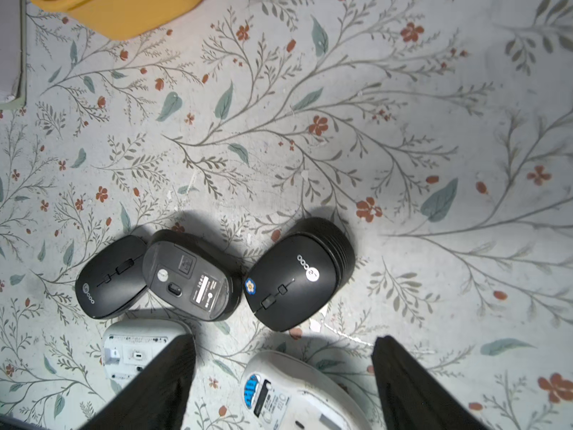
Q: Let me know if the black mouse at (111, 284) or the yellow storage box at (121, 18) is nearer to the fingertips.
A: black mouse
